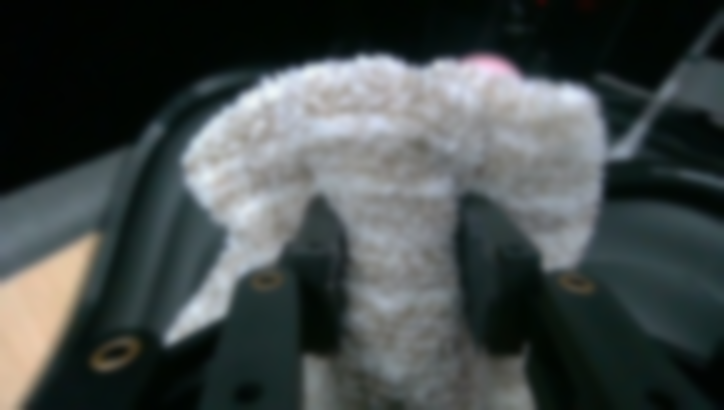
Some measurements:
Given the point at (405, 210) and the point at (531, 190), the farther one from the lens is the point at (531, 190).
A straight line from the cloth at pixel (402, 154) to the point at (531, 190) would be 51mm long.
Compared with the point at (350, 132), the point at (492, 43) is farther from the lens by 1229mm.
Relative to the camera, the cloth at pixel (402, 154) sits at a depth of 95mm.
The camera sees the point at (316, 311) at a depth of 81mm.
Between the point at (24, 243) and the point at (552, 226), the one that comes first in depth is the point at (552, 226).
